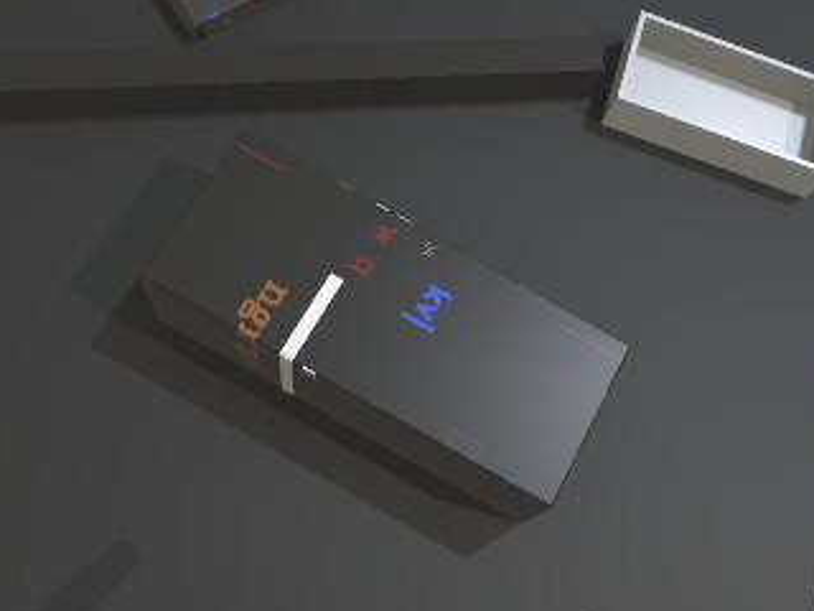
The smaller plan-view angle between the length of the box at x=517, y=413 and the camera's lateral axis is 29°.
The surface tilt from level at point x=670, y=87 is 0°.
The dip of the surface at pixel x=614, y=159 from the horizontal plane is 0°.
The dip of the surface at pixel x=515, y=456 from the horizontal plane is 0°.
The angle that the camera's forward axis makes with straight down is 22°.
